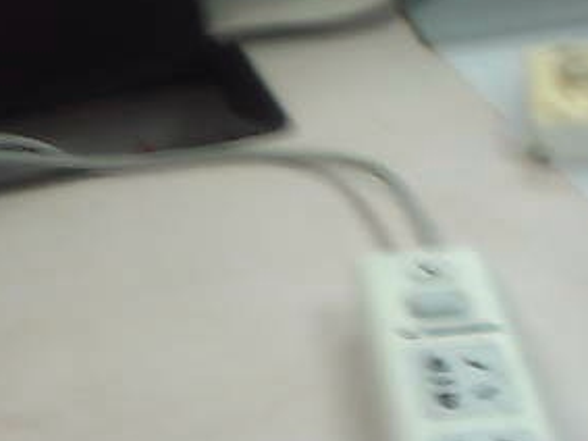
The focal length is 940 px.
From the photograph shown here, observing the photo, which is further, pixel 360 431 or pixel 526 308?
pixel 526 308

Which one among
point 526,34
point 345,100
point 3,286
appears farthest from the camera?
point 526,34

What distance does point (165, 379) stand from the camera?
38.7 cm

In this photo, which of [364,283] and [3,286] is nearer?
[364,283]

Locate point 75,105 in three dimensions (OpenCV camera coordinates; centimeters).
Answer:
(-12.8, -6.7, 55.8)

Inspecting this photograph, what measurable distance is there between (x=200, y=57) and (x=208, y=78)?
23mm

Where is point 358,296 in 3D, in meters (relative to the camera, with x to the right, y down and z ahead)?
(0.029, 0.034, 0.423)

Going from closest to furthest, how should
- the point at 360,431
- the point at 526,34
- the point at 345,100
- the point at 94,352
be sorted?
the point at 360,431 → the point at 94,352 → the point at 345,100 → the point at 526,34

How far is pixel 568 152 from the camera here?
0.489m

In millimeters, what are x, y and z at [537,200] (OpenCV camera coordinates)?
(123, -10, 475)

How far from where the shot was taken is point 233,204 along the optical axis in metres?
0.479

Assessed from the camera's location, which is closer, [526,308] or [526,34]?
[526,308]

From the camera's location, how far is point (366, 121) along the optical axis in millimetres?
536

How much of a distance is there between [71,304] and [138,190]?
0.087m

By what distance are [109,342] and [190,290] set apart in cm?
4.6

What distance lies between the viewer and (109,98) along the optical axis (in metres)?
0.564

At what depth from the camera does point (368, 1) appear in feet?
2.134

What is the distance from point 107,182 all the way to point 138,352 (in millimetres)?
127

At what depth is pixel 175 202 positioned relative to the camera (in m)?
0.482

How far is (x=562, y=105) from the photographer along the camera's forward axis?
489mm

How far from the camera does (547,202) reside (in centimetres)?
47.3

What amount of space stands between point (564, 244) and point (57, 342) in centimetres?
23.8

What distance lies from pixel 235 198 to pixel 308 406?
0.467 feet
